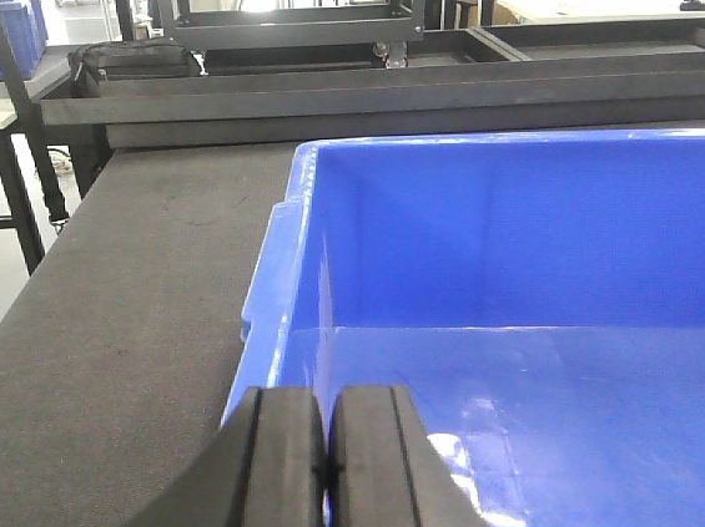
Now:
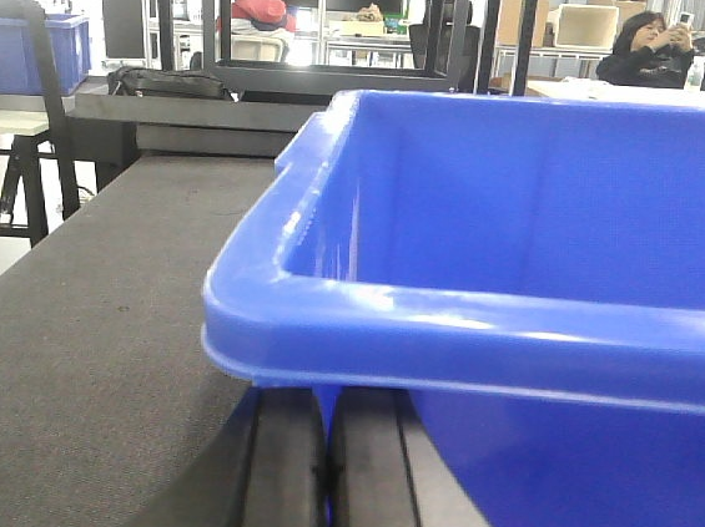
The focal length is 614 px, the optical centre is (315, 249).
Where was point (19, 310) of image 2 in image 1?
[28, 364]
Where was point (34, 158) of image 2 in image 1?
[7, 149]
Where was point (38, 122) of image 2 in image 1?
[5, 113]
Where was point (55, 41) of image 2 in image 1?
[8, 25]
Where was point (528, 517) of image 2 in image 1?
out of view
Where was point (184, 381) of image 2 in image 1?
[187, 429]
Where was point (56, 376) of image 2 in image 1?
[74, 437]
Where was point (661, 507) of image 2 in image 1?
out of view
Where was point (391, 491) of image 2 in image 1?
on the gripper
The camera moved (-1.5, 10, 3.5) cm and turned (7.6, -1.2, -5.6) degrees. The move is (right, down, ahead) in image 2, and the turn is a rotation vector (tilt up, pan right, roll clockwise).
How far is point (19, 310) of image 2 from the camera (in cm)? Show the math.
Match in image 1: (28, 364)
Lens distortion: small
With the camera's turn undone = (28, 364) rotated by (-7.6, 1.2, 5.6) degrees = (21, 420)
Parallax in y = 420 - 310 = 110 px
Pixels from centre = 420 - 249 = 171 px
Depth = (focal length · move down - pixels from centre · move ahead) / parallax = (614 · 10 - 171 · 3.5) / 110 = (6140 - 598.5) / 110 = 5541.5 / 110 = 50.4 cm
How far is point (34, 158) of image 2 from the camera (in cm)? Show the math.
Match in image 1: (7, 149)
Lens distortion: small
With the camera's turn undone = (7, 149) rotated by (-7.6, 1.2, 5.6) degrees = (35, 204)
Parallax in y = 204 - 158 = 46 px
Pixels from centre = 204 - 249 = -45 px
Depth = (focal length · move down - pixels from centre · move ahead) / parallax = (614 · 10 - (-45) · 3.5) / 46 = (6140 - (-157.5)) / 46 = 6297.5 / 46 = 136.9 cm
